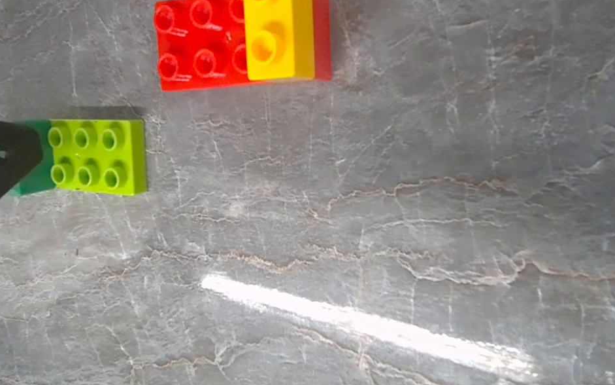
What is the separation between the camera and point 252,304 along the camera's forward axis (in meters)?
0.192

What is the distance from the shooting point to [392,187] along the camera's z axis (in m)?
0.165

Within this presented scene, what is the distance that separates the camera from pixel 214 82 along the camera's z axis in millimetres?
158

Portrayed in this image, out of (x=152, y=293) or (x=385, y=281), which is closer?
(x=385, y=281)

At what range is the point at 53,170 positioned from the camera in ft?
0.657

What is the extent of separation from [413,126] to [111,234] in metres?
0.150

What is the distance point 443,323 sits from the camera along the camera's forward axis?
167 millimetres

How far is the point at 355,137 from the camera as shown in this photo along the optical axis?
0.544 ft

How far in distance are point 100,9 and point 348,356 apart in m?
0.178

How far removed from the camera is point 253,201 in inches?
7.23

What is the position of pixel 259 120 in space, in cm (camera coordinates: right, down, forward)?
(-2.0, -2.8, 17.7)

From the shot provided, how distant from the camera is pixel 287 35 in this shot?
0.129 meters

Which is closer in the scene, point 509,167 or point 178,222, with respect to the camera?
point 509,167

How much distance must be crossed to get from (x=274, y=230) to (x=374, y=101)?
0.063 metres

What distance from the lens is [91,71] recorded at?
200 mm

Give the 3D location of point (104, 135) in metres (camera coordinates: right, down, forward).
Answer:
(-0.091, -0.024, 0.189)

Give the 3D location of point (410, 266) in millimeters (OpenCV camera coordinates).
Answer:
(37, 25, 167)

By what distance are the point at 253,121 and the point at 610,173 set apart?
122 millimetres

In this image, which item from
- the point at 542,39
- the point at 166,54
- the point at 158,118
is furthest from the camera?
the point at 158,118

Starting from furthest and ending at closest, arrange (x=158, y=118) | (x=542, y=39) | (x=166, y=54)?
(x=158, y=118) → (x=166, y=54) → (x=542, y=39)

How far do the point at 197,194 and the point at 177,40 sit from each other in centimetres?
6.2

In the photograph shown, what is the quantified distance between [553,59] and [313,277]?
10.9 centimetres

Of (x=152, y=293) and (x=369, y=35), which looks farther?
(x=152, y=293)
